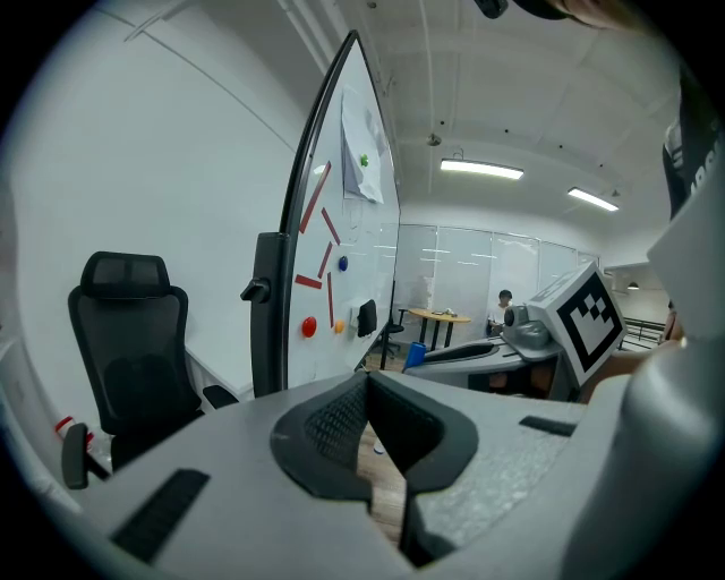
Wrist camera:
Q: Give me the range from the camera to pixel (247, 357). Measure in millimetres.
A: About 1019 millimetres.
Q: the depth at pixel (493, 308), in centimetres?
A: About 278.0 centimetres.
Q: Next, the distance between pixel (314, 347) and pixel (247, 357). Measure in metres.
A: About 1.126 metres.
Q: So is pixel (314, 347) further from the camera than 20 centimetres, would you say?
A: Yes.
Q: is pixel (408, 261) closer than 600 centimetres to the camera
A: Yes.
